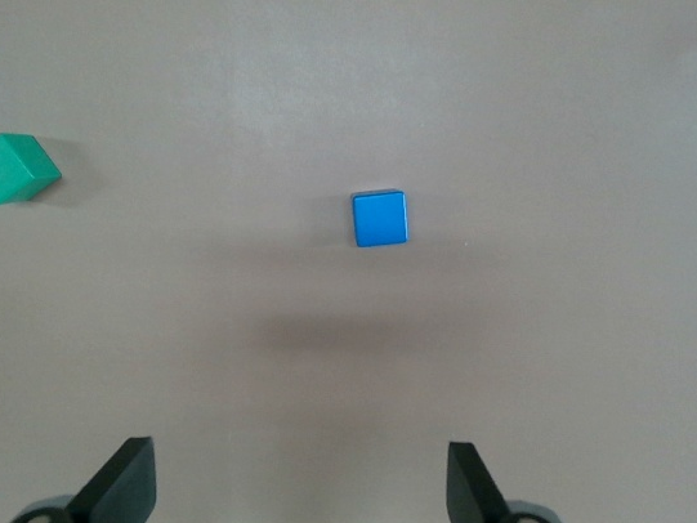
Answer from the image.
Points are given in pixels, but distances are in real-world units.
Measured point to point, pixel (514,56) and pixel (629,411) are 43 cm apart.
Measured point to point, pixel (155,211) and pixel (410,263) are 28 cm apart.
Measured point to point, pixel (665,408) and pixel (658,343) are 9 cm apart.
Of pixel (514,56) and pixel (665,408), the shallower in depth is pixel (514,56).
From the lens, pixel (658,343) is about 57 cm away.
The distance from the camera to pixel (155,211) is 52 cm.
The distance between the lens and pixel (629,411) is 59 cm.
